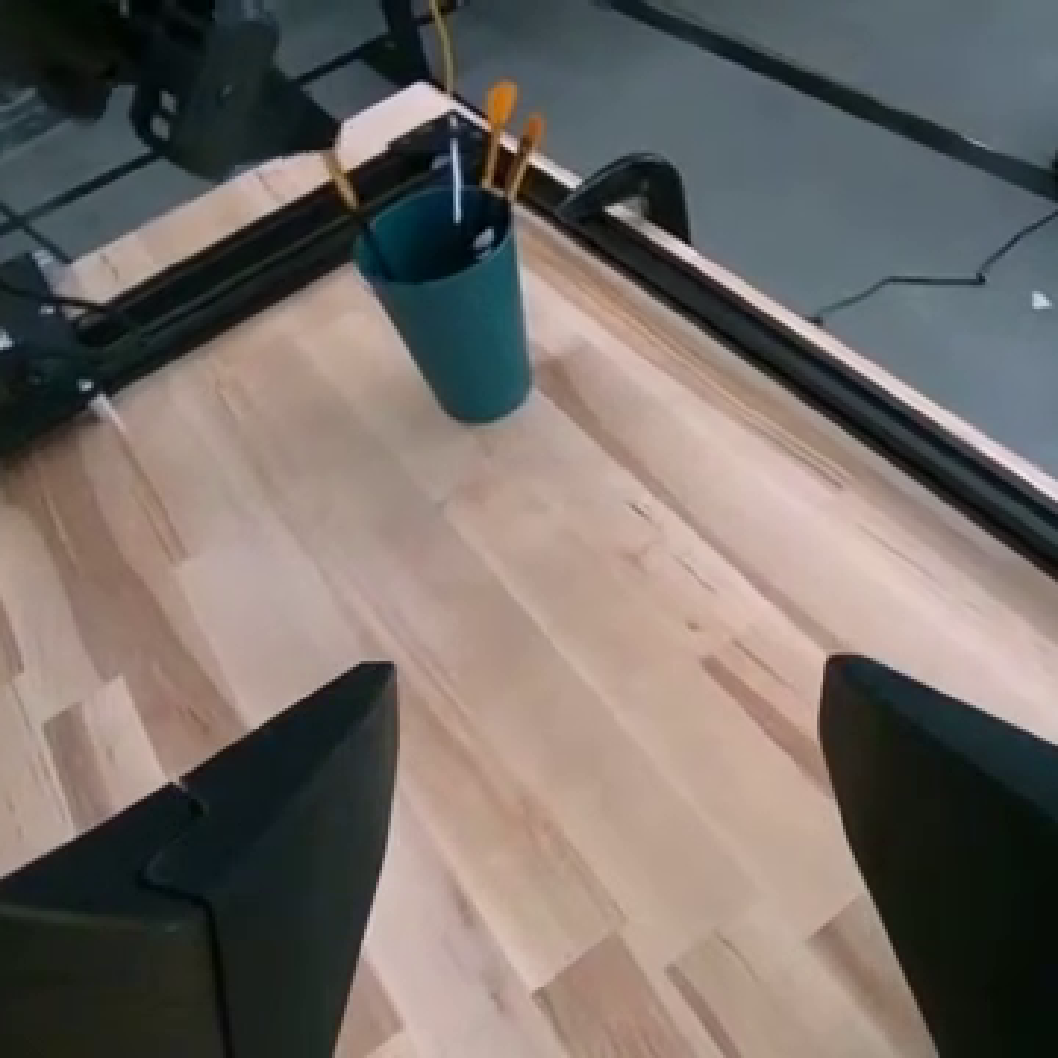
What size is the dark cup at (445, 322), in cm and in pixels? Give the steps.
True size ~ 12.2 cm
Endpoints: (426, 188), (459, 418)
Apparent size = sqrt((459 - 426)**2 + (418 - 188)**2) = 232 px
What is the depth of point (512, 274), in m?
0.474
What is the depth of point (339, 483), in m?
0.529
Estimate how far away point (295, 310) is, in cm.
64.1
